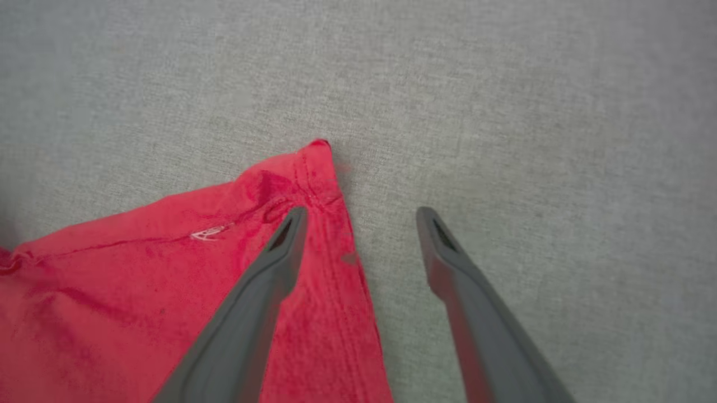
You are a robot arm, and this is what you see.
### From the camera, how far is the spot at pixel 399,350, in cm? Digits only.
13.2

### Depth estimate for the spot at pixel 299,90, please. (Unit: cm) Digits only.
15.5

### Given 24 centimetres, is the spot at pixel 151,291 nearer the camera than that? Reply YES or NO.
YES.

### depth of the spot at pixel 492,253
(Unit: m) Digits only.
0.133

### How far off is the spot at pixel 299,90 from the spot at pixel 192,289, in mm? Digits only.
124

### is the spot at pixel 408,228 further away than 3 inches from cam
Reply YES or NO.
YES.

